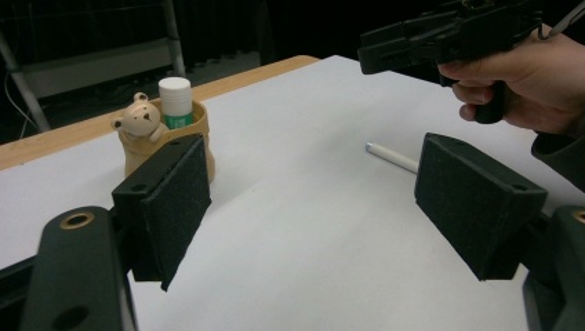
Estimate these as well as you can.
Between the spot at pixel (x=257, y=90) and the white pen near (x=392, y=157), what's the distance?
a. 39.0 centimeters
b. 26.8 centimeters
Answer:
b.
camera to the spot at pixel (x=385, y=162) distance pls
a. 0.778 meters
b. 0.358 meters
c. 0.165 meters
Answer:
b.
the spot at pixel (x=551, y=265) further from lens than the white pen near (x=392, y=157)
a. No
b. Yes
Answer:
a.
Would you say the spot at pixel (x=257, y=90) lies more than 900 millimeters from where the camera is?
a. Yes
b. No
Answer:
b.
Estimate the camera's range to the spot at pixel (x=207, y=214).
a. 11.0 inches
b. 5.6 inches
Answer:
a.
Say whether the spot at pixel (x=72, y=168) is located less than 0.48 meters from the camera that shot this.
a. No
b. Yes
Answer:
b.
